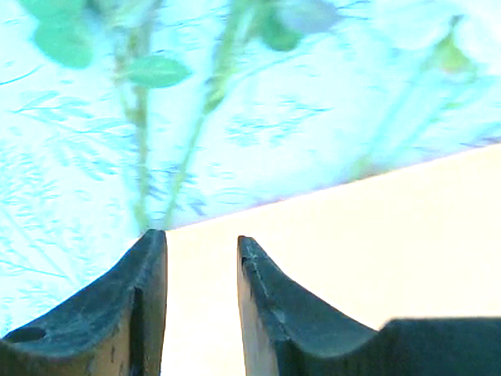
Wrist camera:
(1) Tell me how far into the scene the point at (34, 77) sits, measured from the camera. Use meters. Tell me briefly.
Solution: 0.24 meters, roughly.
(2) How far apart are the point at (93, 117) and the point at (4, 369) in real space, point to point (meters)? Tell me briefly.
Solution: roughly 0.22 meters
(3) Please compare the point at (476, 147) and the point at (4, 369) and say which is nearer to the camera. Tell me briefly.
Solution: The point at (4, 369), it seems.
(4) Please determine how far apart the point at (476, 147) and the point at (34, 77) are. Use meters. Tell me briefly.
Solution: 0.24 meters or so.
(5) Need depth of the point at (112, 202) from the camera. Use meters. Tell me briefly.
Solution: I'd say 0.25 meters.
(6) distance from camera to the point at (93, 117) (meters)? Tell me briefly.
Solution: Around 0.25 meters.
